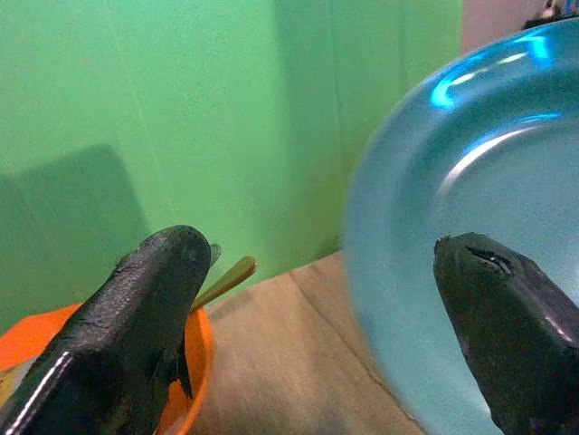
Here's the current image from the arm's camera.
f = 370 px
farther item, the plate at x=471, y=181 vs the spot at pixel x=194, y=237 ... the plate at x=471, y=181
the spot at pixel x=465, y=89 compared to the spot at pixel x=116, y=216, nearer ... the spot at pixel x=465, y=89
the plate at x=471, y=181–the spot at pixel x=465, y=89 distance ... 5cm
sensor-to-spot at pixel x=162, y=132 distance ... 34cm
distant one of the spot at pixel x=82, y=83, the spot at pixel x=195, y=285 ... the spot at pixel x=82, y=83
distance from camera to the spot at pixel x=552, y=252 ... 17cm
